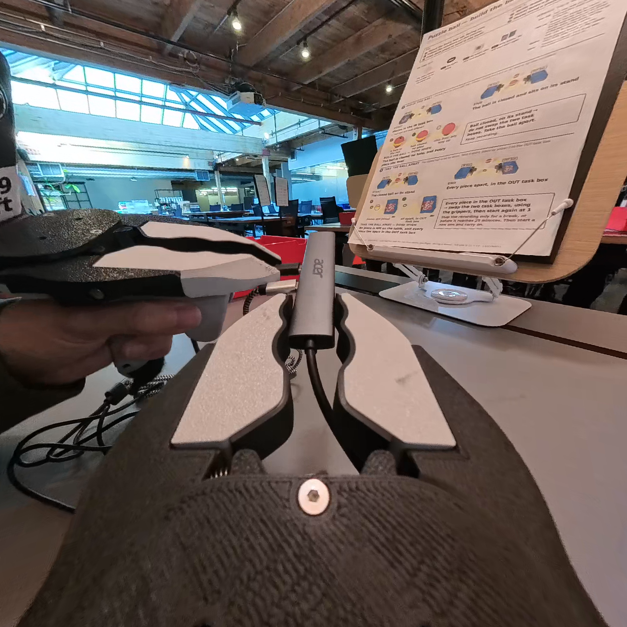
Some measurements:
Pixel (97, 18) is it farther from camera than pixel (317, 45)?
Answer:
no
Do you think pixel (238, 247) or pixel (408, 217) is closer to the camera?
Answer:
pixel (238, 247)
Is the separation between pixel (327, 317) and the camera under 3 inches?
Answer:
no
Which of these is closer to the viewer: pixel (546, 83) or pixel (80, 473)?
Answer:
pixel (80, 473)
What's the as-the-crow-flies distance from pixel (97, 18) to pixel (238, 247), in inches? A rough figure will do. Digits only.
Answer:
217
